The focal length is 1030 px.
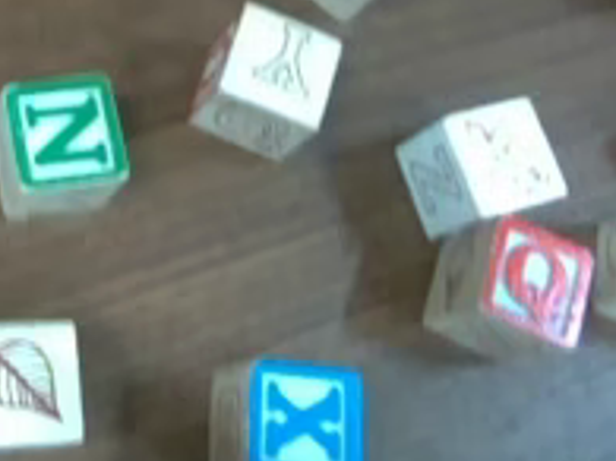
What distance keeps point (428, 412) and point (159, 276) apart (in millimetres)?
86

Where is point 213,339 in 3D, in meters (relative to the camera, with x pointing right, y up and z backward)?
(-0.028, -0.031, -0.295)

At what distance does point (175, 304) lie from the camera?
293mm

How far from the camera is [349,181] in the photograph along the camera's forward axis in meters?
0.33

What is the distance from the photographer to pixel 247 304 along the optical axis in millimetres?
302

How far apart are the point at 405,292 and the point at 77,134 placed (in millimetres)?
114

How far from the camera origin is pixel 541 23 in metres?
0.37

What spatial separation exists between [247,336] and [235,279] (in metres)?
0.02

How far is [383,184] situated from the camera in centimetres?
32.9

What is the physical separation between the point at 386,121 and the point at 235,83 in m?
0.07

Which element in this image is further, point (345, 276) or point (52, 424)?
point (345, 276)

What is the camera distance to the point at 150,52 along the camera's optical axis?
309 mm

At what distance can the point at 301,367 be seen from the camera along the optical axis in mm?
271

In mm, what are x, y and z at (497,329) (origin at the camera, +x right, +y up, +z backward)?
(49, -27, -307)

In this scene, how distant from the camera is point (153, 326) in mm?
289

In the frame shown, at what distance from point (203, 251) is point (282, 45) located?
6.3 cm

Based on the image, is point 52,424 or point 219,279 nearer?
point 52,424

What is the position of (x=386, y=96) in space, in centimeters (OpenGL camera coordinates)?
(2.3, 4.3, -33.8)

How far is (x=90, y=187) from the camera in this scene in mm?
265

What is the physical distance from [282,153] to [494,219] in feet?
0.20
